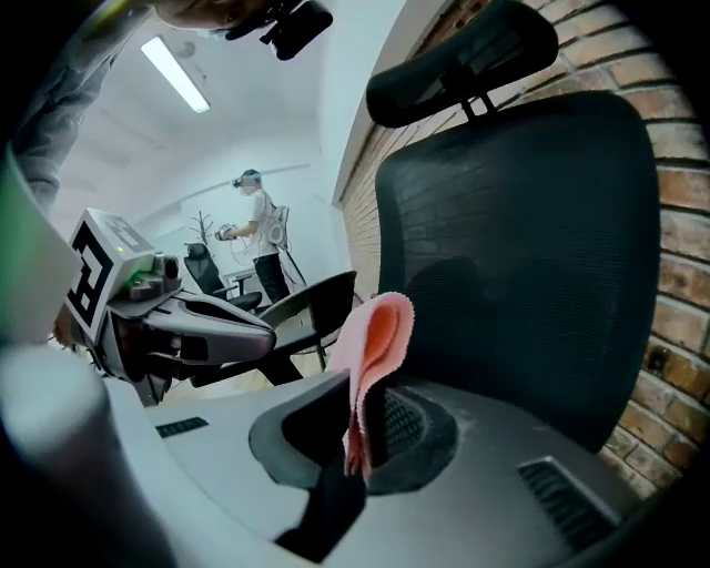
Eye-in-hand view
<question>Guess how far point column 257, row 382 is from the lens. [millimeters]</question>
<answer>1010</answer>
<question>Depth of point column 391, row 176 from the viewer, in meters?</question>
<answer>0.353</answer>
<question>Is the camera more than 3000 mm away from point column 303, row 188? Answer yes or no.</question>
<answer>no</answer>
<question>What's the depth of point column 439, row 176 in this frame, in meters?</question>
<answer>0.268</answer>
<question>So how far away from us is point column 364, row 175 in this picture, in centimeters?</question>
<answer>112.7</answer>
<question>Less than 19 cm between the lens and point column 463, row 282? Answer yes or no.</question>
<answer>no</answer>
